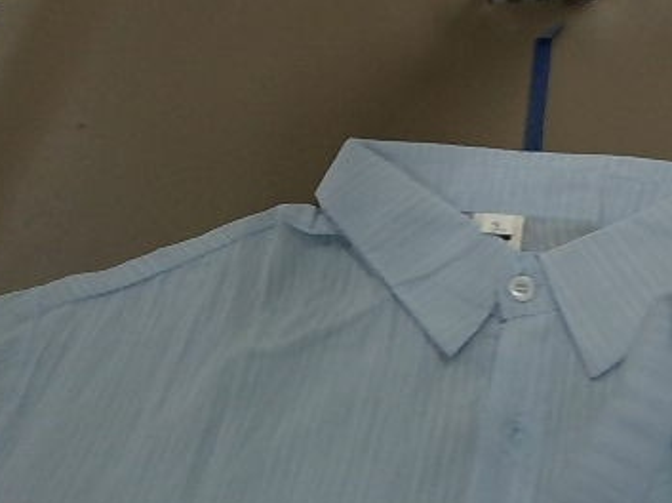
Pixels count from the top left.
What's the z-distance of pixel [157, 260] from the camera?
0.481 m
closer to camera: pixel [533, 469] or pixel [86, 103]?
pixel [533, 469]
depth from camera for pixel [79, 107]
0.561 m
